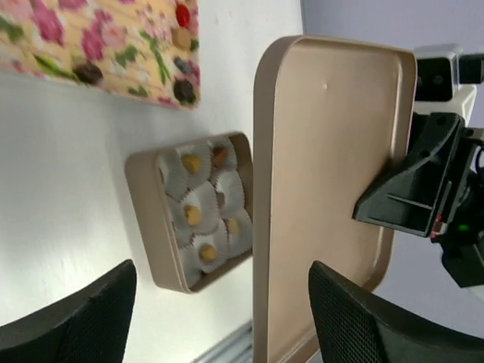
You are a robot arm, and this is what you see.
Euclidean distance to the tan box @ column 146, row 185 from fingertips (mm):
296
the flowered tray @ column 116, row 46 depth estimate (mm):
424
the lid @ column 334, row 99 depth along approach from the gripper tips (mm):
113
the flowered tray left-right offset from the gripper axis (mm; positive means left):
+127
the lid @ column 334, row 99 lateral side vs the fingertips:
right
